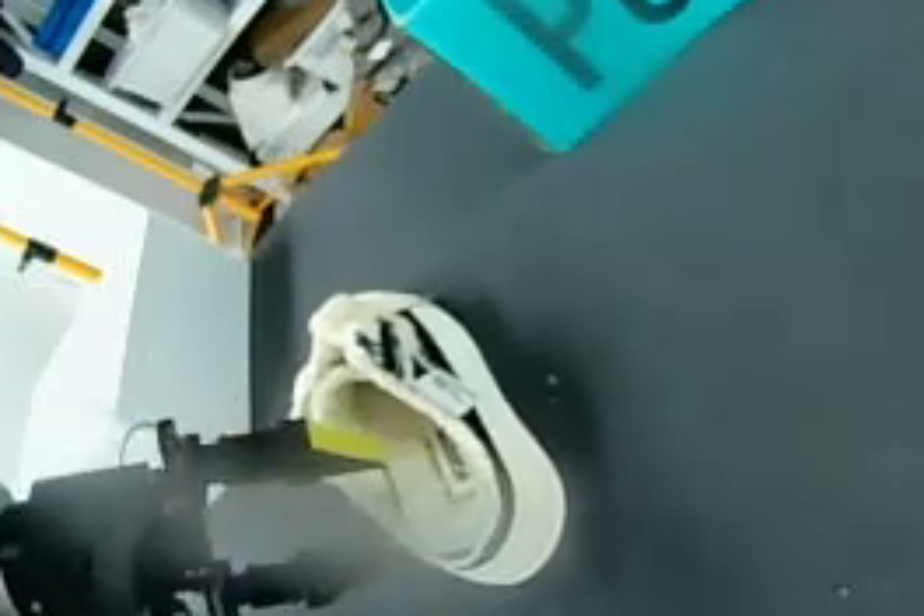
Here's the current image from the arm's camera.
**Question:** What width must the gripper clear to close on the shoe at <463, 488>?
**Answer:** The shoe at <463, 488> has a width of 10.1 cm.

